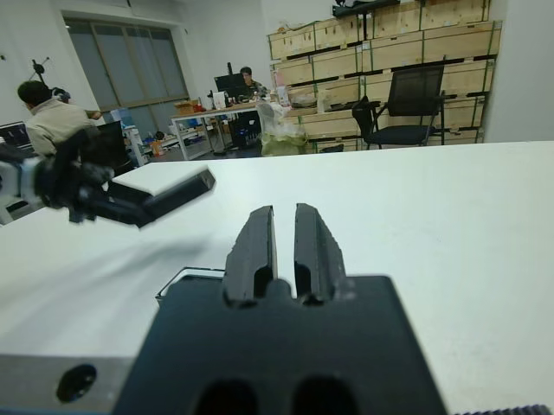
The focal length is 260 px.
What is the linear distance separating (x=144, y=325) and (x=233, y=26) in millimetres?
5121

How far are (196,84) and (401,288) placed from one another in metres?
5.70

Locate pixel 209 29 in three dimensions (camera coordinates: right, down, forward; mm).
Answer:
(-1297, -3278, 4344)

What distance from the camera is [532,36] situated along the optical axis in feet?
5.14

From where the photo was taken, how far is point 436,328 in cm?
20.8

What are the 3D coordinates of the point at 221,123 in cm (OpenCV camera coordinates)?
(-99.7, -152.0, 394.6)

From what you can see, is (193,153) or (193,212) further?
(193,153)

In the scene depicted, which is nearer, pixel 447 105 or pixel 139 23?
pixel 447 105

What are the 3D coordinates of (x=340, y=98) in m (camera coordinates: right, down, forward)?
(0.558, -1.268, 2.625)

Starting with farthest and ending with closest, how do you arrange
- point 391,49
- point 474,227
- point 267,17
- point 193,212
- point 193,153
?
point 193,153 > point 267,17 > point 391,49 > point 193,212 > point 474,227

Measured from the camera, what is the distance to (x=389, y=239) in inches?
12.66

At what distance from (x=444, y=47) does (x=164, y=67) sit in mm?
4661

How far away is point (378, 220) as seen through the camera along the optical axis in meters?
0.37

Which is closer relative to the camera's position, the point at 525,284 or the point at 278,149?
the point at 525,284

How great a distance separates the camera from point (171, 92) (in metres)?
4.94

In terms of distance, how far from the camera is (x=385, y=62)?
7.689 ft

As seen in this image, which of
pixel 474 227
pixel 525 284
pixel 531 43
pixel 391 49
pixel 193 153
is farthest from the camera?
pixel 193 153

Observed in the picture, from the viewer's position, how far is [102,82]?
381.0 centimetres

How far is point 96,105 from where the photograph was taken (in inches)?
139.28

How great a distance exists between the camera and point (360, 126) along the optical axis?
2.21m

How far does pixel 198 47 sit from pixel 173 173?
499.9 centimetres

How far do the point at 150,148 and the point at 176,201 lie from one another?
421.0 centimetres

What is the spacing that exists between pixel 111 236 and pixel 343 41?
276.9 centimetres
